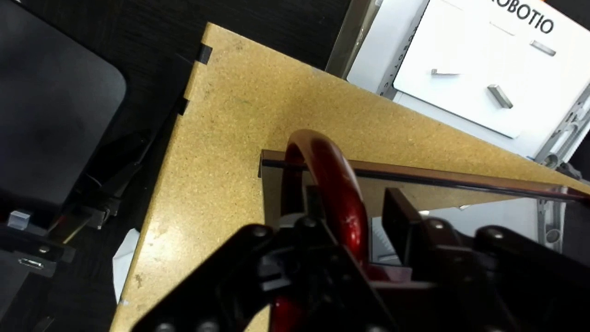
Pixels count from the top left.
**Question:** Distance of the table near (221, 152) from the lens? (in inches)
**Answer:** The camera is 15.6 in from the table near (221, 152).

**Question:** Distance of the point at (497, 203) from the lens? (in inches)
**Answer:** The camera is 13.8 in from the point at (497, 203).

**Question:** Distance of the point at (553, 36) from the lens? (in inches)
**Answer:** The camera is 27.6 in from the point at (553, 36).

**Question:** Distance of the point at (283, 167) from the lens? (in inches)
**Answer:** The camera is 10.8 in from the point at (283, 167).

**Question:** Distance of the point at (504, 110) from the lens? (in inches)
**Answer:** The camera is 28.9 in from the point at (504, 110).

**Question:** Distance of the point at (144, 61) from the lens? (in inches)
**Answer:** The camera is 42.1 in from the point at (144, 61).

